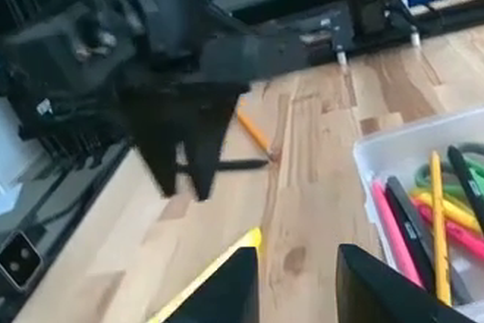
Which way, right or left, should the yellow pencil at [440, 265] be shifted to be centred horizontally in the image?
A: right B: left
B
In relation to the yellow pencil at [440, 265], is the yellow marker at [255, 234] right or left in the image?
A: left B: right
A
